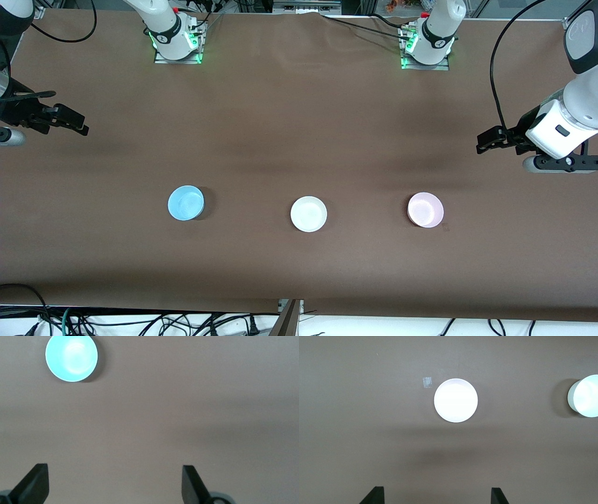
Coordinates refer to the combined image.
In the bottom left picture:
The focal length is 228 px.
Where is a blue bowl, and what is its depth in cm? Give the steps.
Pixel: (71, 356)
Edge pixels: (45, 355), (97, 355)
Size in pixels = 97 - 45 = 52 px
Physical size ≈ 11.9 cm
Distance from the camera = focal length × physical size / size in pixels = 228 × 11.9 / 52 = 52.2 cm
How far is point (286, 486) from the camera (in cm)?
57.4
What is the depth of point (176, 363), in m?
0.547
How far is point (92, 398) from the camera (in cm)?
56.6
